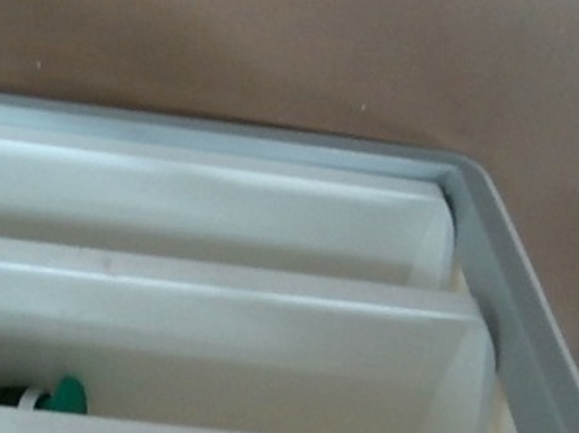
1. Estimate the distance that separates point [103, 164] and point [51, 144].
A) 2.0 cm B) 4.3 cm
A) 2.0 cm
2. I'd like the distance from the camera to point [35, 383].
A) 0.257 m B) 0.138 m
A) 0.257 m
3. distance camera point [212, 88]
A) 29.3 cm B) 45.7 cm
A) 29.3 cm
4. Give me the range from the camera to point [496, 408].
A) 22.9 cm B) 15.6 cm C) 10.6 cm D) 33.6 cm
A) 22.9 cm
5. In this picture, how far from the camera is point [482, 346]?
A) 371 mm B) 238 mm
B) 238 mm
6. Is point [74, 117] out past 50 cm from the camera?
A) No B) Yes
A) No
